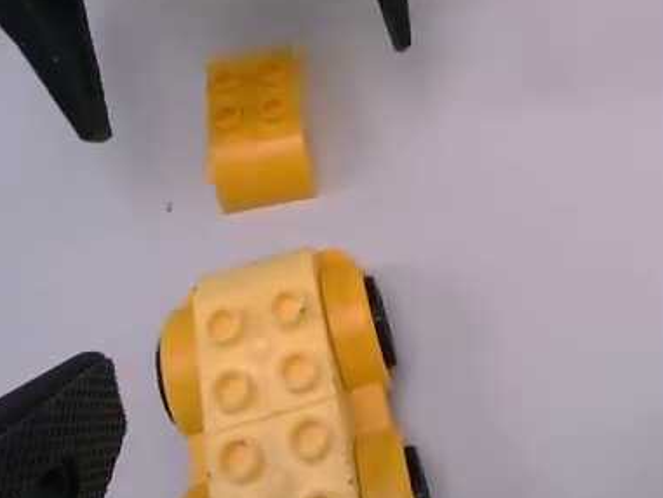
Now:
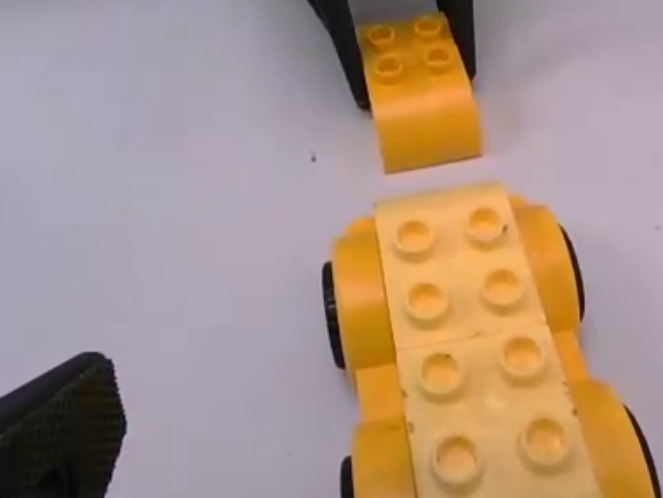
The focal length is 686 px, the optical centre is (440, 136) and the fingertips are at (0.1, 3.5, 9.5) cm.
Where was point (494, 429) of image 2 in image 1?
out of view
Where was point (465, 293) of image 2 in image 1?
[265, 376]
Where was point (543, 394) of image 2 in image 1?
[324, 468]
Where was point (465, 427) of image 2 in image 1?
out of view
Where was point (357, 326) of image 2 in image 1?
[182, 401]
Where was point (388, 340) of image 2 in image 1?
[202, 422]
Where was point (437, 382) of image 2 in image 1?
[234, 466]
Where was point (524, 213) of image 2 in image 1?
[332, 276]
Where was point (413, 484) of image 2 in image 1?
out of view
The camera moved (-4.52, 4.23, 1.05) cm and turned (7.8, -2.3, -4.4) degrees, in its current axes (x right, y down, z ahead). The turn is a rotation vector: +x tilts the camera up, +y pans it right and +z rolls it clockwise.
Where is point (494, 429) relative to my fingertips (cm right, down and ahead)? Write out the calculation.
Match in image 1: out of view, so can't triangulate
Depth by eye ~ 12.5 cm
Right of the camera = (x - centre x) * depth / focal length = (494 - 440) * 12.5 / 686 = 1.0 cm
Down from the camera = (y - centre y) * depth / focal length = (429 - 136) * 12.5 / 686 = 5.3 cm
From the fingertips = (right, down, depth) - fingertips = (1.0, 5.3, 12.5) - (0.1, 3.5, 9.5) = (0.9, 1.8, 3.0) cm
Between the fingers? no
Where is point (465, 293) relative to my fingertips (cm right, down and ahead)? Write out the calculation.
Match in image 1: (265, 376)
Lens distortion: small
With the camera's turn undone = (265, 376) rotated by (-7.8, 2.3, 4.4) degrees = (262, 469)
Shift in x = 262 - 465 = -203 px
Pixels from centre = 262 - 440 = -178 px
Depth = (focal length * move right - pixels from centre * move ahead) / shift = (686 * (-4.52) - (-178) * 1.05) / (-203) = (-3100.72 - (-186.9)) / (-203) = -2913.82 / (-203) = 14.4 cm
Right of the camera = (x - centre x) * depth / focal length = (465 - 440) * 14.4 / 686 = 0.5 cm
Down from the camera = (y - centre y) * depth / focal length = (293 - 136) * 14.4 / 686 = 3.3 cm
From the fingertips = (right, down, depth) - fingertips = (0.5, 3.3, 14.4) - (0.1, 3.5, 9.5) = (0.4, -0.2, 4.9) cm
Between the fingers? no
